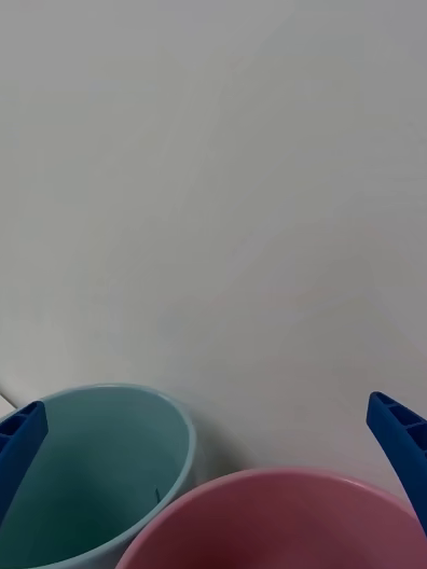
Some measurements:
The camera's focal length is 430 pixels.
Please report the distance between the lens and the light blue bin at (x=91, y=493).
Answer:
0.352 m
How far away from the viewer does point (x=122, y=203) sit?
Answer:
0.317 m
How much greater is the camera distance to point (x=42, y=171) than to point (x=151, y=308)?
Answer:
0.056 m
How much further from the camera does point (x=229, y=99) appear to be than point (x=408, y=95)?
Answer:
0.057 m
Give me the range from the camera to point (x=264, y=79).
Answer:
0.206 m
